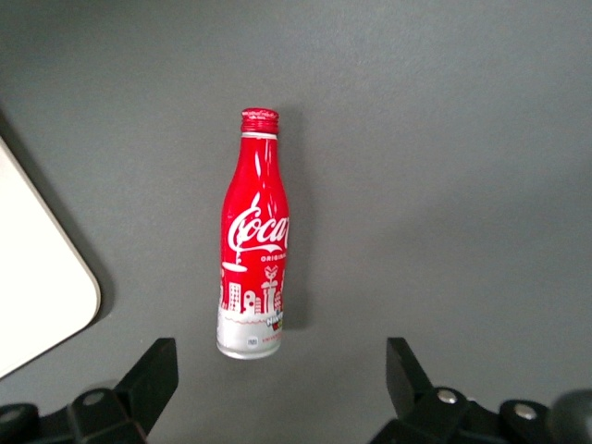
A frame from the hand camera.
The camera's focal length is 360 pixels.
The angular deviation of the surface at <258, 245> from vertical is 71 degrees.
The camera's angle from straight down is 9 degrees.
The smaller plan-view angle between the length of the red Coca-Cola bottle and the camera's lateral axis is 86 degrees.
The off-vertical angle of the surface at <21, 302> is 89 degrees.
